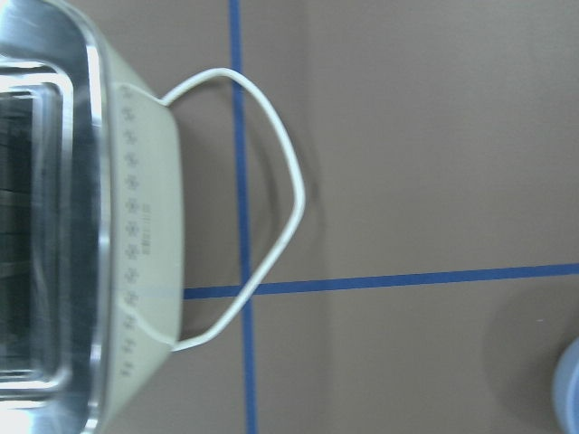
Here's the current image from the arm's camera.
3D distance between the spot at <185, 164> and the spot at <159, 32> = 12.7 centimeters
the spot at <185, 164> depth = 39.0 centimeters
distance from camera to the spot at <374, 136> = 39.3 centimeters
